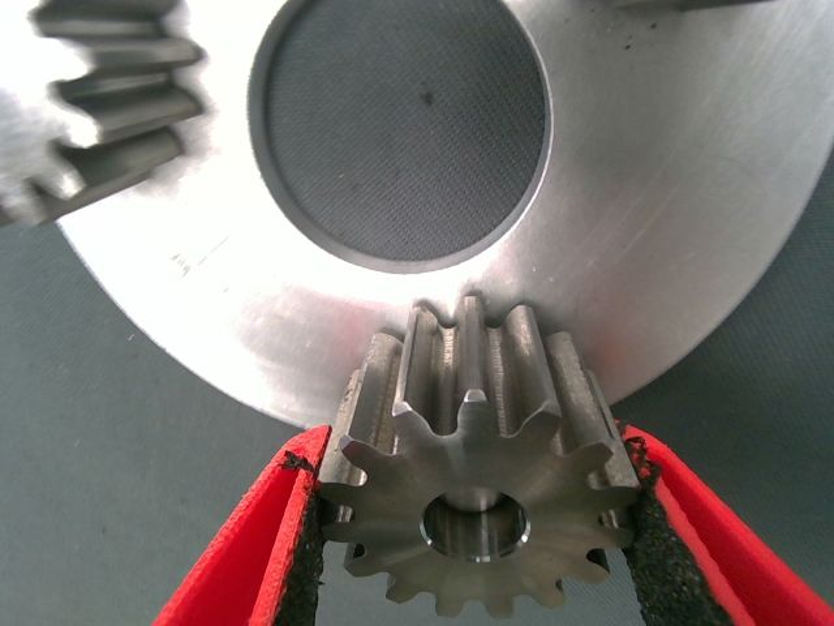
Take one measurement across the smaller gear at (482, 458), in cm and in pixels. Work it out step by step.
True size ≈ 4.4 cm
Edge pixels: (340, 440), (637, 479)
Apparent size = √((637 - 340)² + (479 - 440)²) = 300 px
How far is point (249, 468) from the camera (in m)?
0.14
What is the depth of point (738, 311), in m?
0.10
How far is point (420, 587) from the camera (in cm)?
8.3
